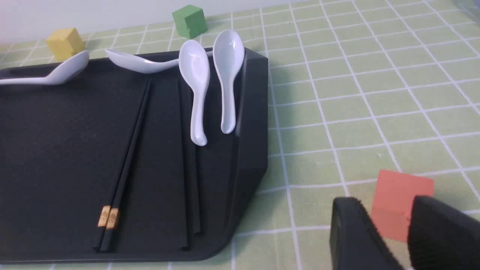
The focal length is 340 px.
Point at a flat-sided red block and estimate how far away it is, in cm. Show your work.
Location: (401, 198)
Opposite edges: (394, 240), (407, 174)
Size in the image = sqrt((407 - 394)^2 + (240 - 174)^2) = 67 px
Real size: about 4.8 cm
Distance = focal length * real size / size in the image = 340 * 4.8 / 67 = 24.4 cm
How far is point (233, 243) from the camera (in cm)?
26.3
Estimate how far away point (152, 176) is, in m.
0.322
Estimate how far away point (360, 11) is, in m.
0.502
